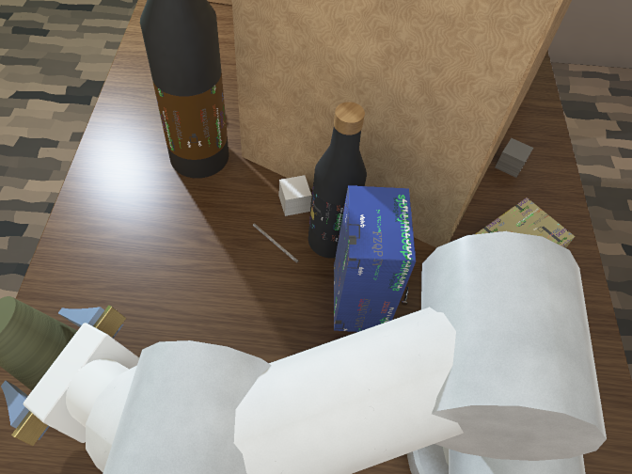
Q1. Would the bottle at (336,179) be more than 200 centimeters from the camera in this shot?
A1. no

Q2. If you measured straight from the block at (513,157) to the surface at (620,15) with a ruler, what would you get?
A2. Straight line: 138.5 centimeters.

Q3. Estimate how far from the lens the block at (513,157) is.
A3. Roughly 82.7 centimeters.

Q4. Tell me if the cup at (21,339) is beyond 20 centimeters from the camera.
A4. yes

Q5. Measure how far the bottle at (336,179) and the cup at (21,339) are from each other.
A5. About 35.3 centimeters, straight-line.

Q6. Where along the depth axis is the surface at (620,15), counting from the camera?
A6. Roughly 187.3 centimeters from the viewpoint.

